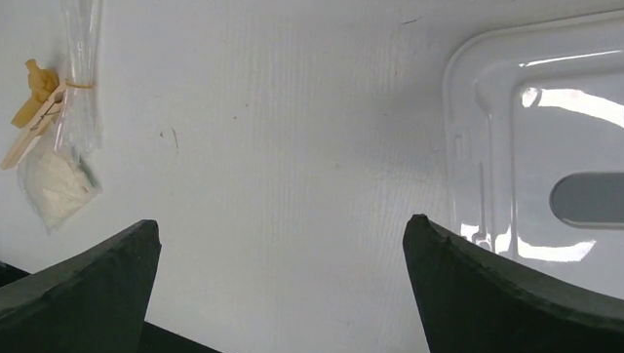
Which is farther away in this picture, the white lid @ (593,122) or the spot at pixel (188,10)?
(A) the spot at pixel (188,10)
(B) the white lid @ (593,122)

A

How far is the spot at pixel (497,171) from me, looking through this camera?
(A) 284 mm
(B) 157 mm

A

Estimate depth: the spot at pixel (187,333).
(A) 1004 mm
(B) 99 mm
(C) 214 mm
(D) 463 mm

D

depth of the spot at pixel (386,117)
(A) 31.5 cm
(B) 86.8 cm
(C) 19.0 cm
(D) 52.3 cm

A

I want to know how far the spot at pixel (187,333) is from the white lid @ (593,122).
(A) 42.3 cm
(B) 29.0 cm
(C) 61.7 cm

A

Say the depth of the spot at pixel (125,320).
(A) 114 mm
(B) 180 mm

A

